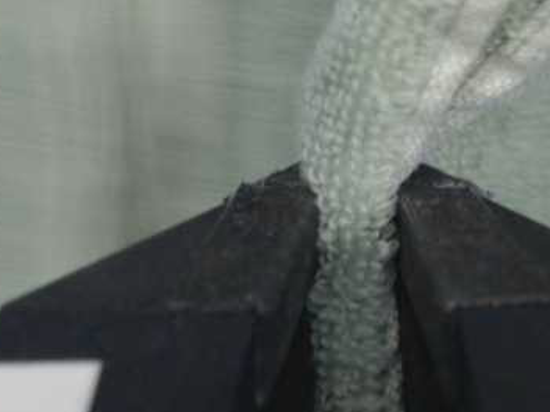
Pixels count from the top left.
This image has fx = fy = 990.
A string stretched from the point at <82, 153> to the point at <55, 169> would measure 7 millimeters.
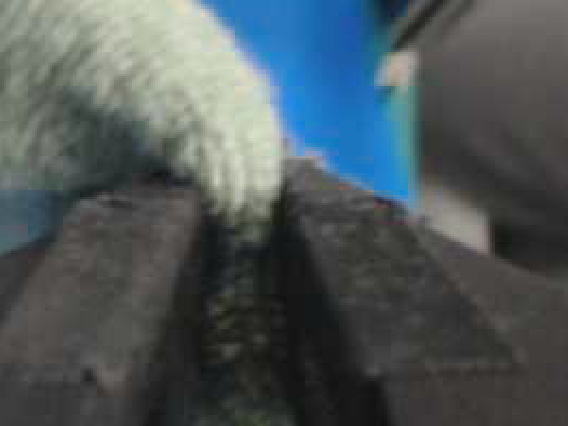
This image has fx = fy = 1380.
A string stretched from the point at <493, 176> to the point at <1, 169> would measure 438 millimeters.
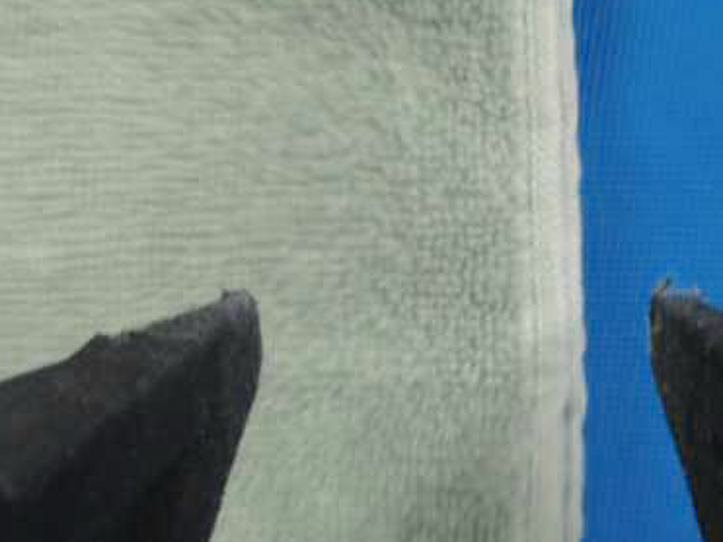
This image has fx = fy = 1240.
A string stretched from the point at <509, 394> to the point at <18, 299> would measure 74 millimeters.
